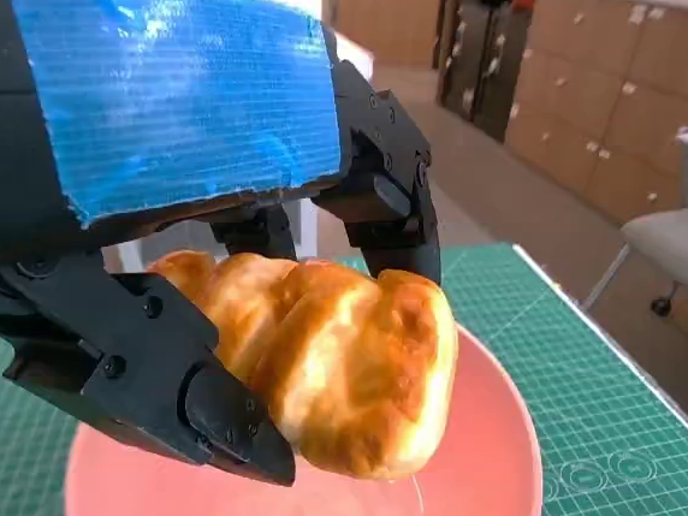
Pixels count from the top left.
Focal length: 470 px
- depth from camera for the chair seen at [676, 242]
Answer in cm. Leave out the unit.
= 106.2
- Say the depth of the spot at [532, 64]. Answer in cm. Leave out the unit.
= 233.8
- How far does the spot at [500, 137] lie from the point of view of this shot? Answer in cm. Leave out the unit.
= 271.1
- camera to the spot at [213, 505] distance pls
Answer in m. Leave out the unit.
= 0.240
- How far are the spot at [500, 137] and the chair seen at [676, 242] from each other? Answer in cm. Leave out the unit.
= 178.0
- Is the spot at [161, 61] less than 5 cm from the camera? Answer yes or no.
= no
